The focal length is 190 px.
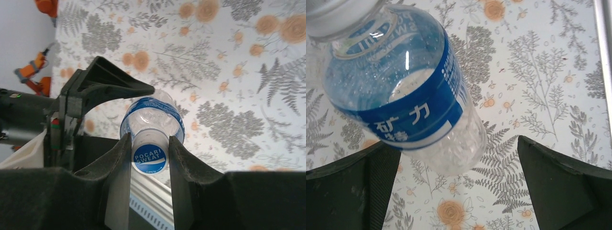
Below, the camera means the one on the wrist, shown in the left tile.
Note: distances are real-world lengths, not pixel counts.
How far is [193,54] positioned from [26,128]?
1.000 ft

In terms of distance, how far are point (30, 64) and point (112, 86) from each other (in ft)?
2.058

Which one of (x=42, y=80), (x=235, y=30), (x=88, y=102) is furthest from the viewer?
(x=42, y=80)

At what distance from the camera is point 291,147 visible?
0.300m

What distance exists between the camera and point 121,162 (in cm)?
9.1

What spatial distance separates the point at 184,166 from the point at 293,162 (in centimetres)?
30.8

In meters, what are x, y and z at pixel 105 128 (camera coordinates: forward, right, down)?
(0.538, -0.137, 0.042)

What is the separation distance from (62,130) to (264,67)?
31.1 centimetres

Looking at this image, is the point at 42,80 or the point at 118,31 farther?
the point at 42,80

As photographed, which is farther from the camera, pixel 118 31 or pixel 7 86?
pixel 7 86

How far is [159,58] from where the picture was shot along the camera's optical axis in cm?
41.2

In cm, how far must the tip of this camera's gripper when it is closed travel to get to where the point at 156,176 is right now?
33.5

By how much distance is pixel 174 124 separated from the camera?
0.557 ft

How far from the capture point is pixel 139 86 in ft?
0.714

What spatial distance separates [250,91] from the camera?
0.322 meters

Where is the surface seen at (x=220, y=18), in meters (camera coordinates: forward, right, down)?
(0.333, 0.119, -0.170)

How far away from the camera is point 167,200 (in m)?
0.452

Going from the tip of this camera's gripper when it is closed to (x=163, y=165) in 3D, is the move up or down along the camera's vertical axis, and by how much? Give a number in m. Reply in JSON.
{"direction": "down", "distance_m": 0.019}

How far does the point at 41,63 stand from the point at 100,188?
773 millimetres

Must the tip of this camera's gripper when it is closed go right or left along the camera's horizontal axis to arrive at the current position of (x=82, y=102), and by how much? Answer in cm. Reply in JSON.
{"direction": "left", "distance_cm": 5.3}

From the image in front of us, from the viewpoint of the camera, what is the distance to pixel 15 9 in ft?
1.833

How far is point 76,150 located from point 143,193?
0.305 meters

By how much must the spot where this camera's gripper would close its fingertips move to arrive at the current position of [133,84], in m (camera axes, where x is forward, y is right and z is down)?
(0.071, -0.021, -0.054)

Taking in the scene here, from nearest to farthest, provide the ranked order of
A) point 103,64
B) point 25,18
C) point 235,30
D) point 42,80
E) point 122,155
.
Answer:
point 122,155 → point 103,64 → point 235,30 → point 25,18 → point 42,80

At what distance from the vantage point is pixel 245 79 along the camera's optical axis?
12.75 inches

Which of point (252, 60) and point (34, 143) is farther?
point (252, 60)

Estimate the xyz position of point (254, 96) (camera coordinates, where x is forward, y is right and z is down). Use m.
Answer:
(0.319, 0.172, -0.030)
